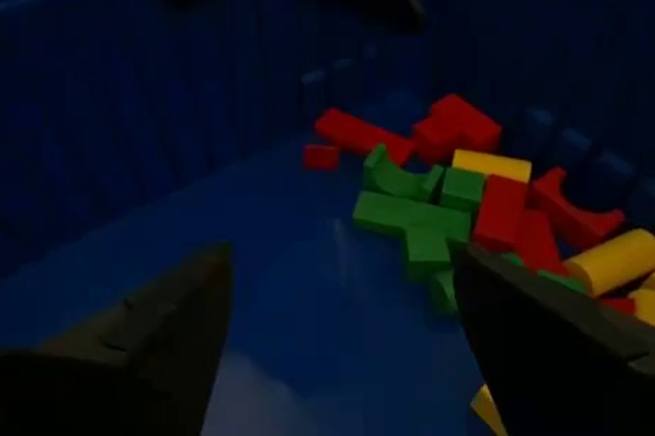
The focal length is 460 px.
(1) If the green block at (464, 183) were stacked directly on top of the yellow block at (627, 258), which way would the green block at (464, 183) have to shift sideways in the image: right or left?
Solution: right
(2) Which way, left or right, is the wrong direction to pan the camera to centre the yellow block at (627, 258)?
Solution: left
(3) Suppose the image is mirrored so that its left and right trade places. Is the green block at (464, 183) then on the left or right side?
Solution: left
